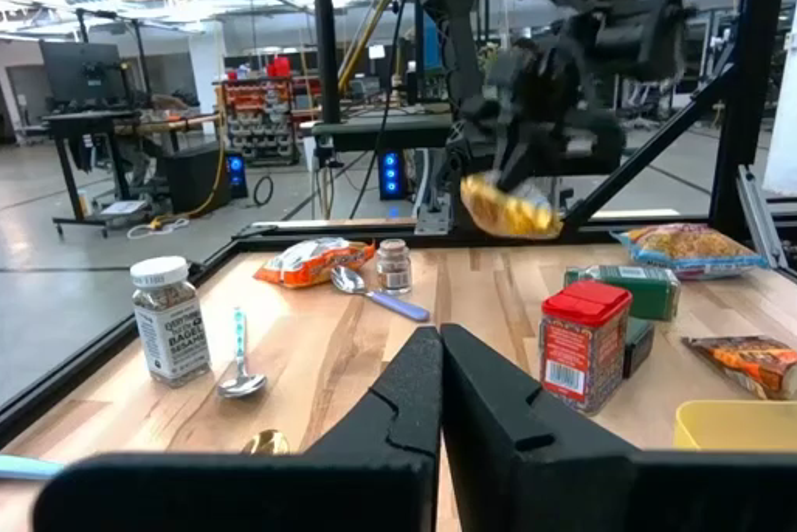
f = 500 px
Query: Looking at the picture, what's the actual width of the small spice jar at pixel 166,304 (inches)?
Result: Approximately 2.1in.
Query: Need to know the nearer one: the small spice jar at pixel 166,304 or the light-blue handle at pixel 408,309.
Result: Going with the small spice jar.
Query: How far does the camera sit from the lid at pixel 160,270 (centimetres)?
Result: Somewhere near 42.2cm.
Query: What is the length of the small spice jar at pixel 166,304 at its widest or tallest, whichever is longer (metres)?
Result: Somewhere around 0.113m.
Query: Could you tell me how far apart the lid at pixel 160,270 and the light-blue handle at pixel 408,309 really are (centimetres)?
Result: Best guess: 25.7cm.
